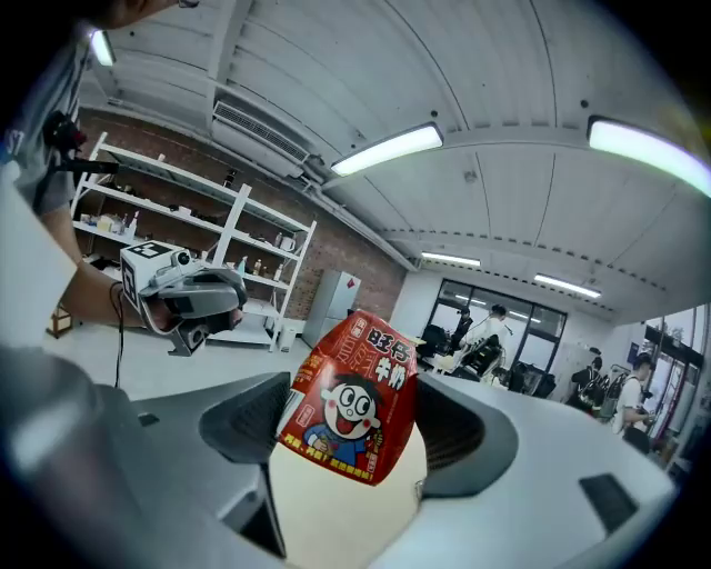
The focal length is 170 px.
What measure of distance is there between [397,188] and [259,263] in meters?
2.247

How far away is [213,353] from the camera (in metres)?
1.706

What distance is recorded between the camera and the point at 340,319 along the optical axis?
3.194 metres

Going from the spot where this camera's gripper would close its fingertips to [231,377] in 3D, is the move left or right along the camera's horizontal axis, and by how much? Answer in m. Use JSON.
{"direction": "left", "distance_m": 1.317}

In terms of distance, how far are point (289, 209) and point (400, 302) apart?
4287mm

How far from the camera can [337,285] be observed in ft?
9.658

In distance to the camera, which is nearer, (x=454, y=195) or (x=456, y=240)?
(x=454, y=195)

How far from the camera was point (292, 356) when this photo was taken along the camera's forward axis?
2554 mm

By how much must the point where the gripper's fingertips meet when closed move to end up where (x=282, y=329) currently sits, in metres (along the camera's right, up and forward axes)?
(-1.095, -0.568, 2.464)

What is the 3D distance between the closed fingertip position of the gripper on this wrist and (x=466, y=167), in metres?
2.242

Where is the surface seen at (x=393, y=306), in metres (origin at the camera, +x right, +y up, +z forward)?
(1.408, -0.507, 5.470)

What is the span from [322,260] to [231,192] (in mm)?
2043

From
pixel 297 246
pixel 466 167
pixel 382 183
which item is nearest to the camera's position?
pixel 466 167

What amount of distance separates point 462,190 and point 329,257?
8.467ft

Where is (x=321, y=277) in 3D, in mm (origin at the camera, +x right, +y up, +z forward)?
(-609, 280, 3414)

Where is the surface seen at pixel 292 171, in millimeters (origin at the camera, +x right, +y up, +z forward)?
(-836, 1706, 2044)

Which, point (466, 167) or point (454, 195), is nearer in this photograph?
point (466, 167)

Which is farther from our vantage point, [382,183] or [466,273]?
[466,273]

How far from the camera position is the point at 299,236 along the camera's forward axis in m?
2.762

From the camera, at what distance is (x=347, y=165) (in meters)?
1.561

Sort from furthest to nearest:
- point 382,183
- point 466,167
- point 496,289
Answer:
point 496,289, point 382,183, point 466,167

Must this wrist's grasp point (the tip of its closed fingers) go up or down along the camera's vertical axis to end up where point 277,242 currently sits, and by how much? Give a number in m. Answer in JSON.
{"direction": "up", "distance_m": 0.754}

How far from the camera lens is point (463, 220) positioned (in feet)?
7.574

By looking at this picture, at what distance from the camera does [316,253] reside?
3195mm

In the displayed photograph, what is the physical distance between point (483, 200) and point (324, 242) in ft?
8.985

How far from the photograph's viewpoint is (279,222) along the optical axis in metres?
2.376

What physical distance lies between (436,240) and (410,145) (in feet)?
7.882
